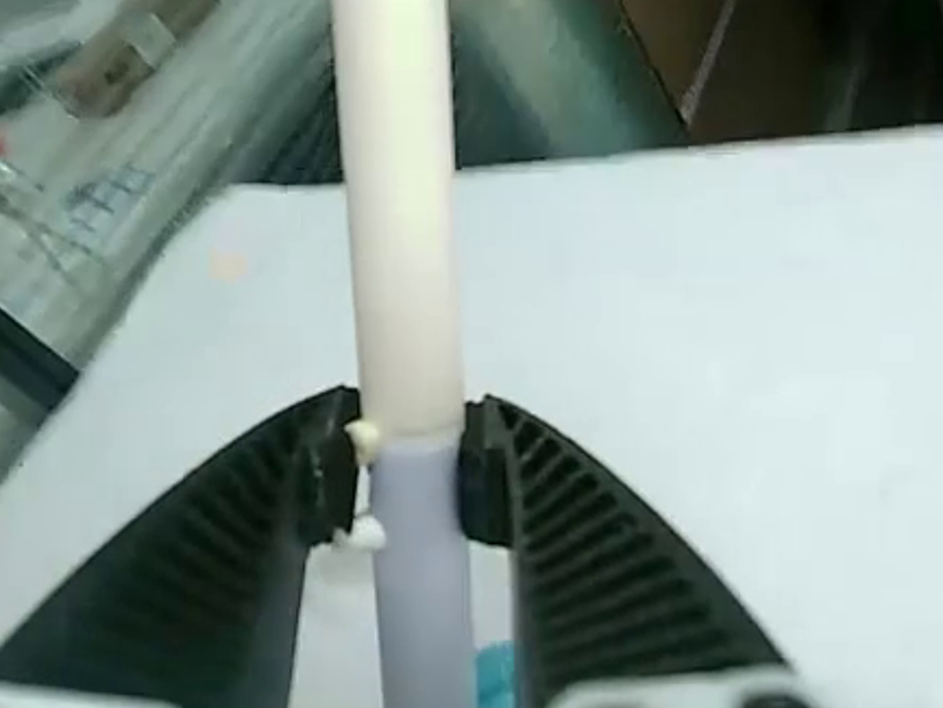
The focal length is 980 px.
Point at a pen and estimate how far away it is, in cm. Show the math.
Pixel: (390, 147)
Opposite edges: (355, 314), (457, 308)
Apparent size = √((457 − 355)² + (314 − 308)²) = 102 px
True size ≈ 1.3 cm
Depth = focal length × true size / apparent size = 980 × 1.3 / 102 = 12.5 cm
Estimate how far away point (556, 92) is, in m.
1.111
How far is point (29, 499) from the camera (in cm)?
60.6
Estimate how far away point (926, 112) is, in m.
1.449
